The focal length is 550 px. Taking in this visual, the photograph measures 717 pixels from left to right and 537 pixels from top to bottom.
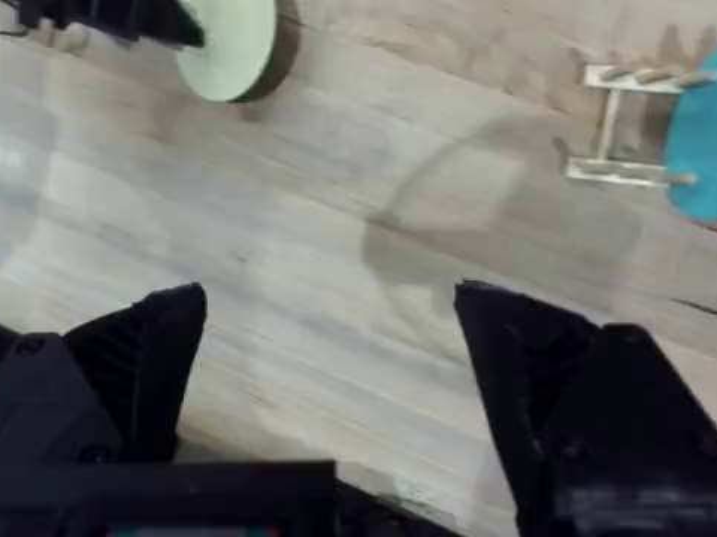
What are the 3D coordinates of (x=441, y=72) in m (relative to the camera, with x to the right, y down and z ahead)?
(0.066, -0.157, 0.439)

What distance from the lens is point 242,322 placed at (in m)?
0.51

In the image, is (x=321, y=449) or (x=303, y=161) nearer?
(x=303, y=161)

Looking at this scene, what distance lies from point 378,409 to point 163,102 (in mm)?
340

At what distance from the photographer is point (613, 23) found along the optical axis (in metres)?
0.41

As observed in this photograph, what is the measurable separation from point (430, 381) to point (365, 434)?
8.3 cm

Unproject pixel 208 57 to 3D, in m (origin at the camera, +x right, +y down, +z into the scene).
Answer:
(-0.127, -0.180, 0.454)

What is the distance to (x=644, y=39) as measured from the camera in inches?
16.31

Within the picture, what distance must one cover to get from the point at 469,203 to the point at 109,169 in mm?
329

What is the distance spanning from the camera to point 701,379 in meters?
0.46

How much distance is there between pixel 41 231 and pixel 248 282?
0.22m

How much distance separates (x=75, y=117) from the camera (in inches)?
19.41

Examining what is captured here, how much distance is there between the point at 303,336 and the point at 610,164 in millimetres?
290

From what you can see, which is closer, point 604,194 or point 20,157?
point 604,194

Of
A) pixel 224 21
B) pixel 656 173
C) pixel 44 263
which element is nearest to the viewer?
pixel 656 173

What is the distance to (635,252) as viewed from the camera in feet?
1.46

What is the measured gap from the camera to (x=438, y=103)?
1.458ft

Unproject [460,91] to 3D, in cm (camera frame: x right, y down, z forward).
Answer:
(8.1, -14.2, 44.0)

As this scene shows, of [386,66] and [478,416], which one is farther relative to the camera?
[478,416]

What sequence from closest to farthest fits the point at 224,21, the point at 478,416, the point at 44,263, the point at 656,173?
the point at 656,173 < the point at 224,21 < the point at 478,416 < the point at 44,263

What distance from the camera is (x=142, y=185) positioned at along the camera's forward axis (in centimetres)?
49.7

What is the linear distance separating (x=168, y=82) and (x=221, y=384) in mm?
285

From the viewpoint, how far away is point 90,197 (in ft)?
1.67
